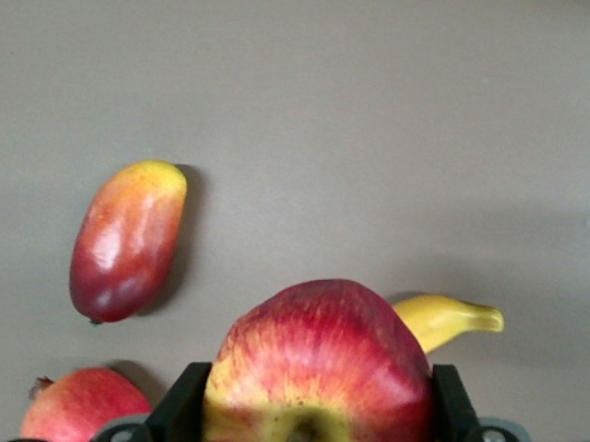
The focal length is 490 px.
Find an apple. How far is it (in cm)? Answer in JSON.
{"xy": [318, 405], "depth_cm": 12.7}
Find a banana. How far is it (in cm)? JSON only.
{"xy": [437, 319], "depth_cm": 33.2}
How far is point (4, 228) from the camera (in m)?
0.387
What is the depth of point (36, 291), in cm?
38.4
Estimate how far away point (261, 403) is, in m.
0.127
